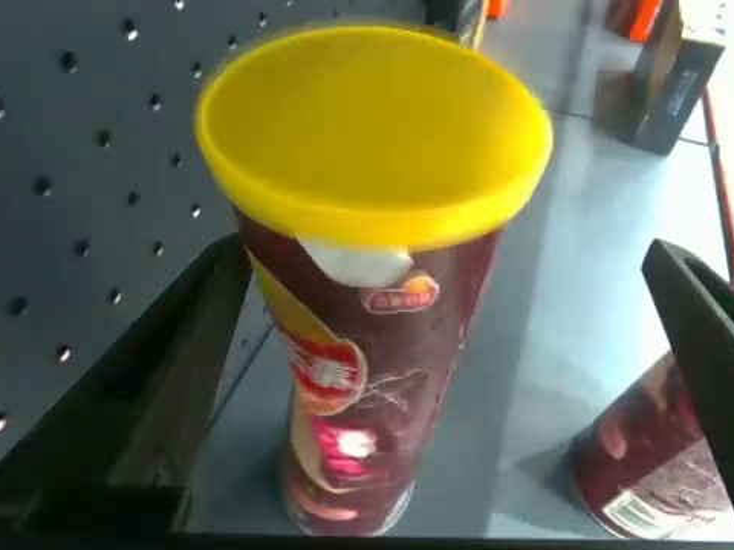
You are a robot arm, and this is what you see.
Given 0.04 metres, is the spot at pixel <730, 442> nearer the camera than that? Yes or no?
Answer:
no
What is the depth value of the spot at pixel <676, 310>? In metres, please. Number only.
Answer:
0.106
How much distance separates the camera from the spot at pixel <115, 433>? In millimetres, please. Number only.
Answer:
75
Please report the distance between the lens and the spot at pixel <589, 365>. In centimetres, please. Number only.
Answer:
28.7
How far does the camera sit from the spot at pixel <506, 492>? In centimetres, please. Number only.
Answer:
23.6
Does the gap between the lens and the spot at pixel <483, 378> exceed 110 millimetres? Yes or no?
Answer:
yes
